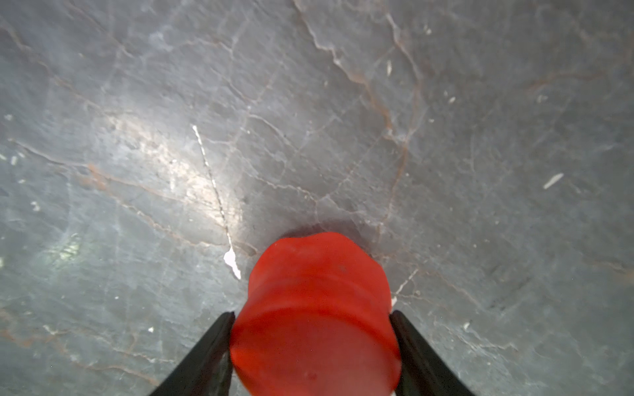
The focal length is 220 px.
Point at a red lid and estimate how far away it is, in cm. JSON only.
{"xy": [313, 339], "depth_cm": 6.7}
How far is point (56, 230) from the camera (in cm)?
9.5
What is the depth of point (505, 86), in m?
0.086
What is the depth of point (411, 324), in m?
0.083
